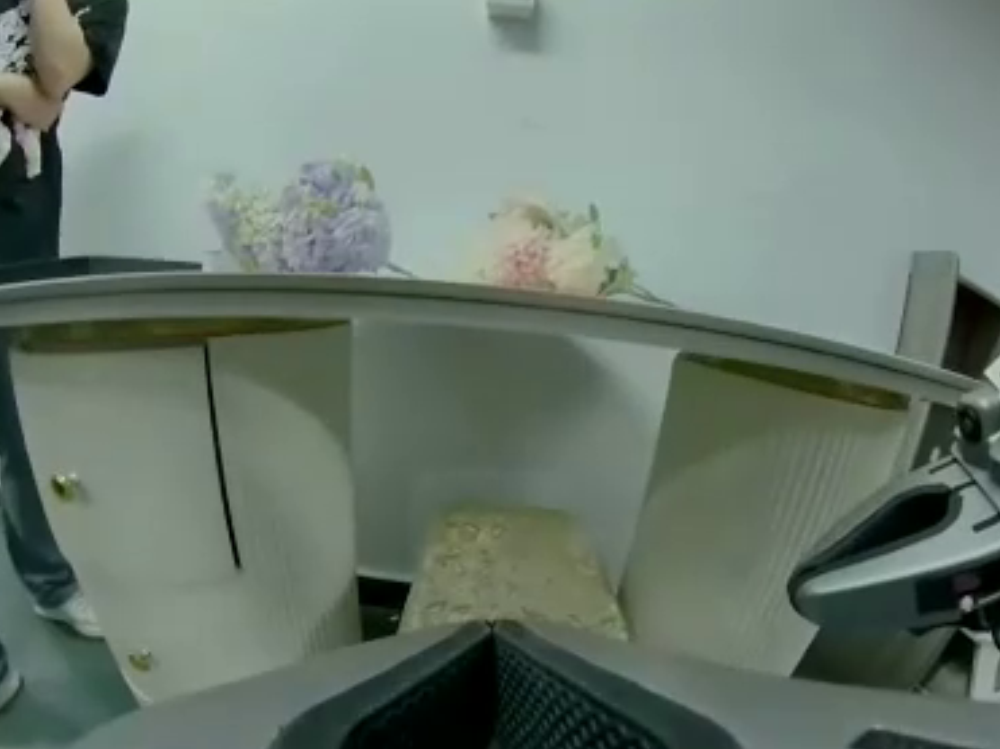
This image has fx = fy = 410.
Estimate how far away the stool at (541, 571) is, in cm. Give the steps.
Physical size ≈ 24.4 cm
Edge pixels: (420, 568), (608, 573)
Size in the image = sqrt((608 - 420)^2 + (573 - 568)^2) = 188 px
Distance from the camera = focal length * physical size / size in the image = 410 * 24.4 / 188 = 53.2 cm
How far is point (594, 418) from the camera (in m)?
0.809
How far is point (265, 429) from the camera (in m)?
0.337
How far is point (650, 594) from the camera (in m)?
0.506
